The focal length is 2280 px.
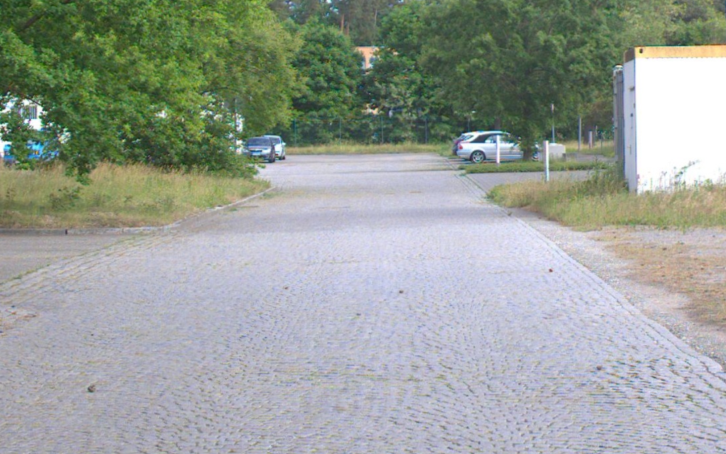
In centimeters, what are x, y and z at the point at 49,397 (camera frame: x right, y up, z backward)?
(-184, -99, -1353)

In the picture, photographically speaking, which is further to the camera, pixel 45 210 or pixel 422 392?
pixel 45 210

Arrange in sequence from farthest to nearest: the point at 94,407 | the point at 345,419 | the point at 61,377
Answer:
the point at 61,377 > the point at 94,407 > the point at 345,419

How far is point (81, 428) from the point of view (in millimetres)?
12012

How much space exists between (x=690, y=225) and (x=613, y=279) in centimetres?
1108

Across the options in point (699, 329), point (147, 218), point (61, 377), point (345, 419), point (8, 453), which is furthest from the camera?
point (147, 218)

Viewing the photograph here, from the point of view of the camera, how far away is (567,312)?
1896 cm

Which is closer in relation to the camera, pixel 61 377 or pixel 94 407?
pixel 94 407

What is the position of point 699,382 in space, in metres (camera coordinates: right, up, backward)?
(1.96, -0.90, -13.27)

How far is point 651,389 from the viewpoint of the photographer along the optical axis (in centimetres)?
1298

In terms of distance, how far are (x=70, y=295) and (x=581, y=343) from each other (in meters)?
7.96

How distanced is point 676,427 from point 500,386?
2205mm

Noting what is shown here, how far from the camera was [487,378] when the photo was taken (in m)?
14.2

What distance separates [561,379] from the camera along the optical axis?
13.7 meters

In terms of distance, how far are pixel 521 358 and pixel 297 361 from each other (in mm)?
1501

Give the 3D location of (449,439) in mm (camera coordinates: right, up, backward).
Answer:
(423, -1026, -11160)

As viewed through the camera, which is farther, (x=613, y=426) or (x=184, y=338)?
(x=184, y=338)

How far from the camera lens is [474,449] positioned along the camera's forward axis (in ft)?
35.7

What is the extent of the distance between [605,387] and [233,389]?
2236mm

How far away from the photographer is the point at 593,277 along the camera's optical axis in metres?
22.7

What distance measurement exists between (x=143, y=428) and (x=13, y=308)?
8257mm

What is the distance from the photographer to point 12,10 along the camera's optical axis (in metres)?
36.1

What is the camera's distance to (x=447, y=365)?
14639mm
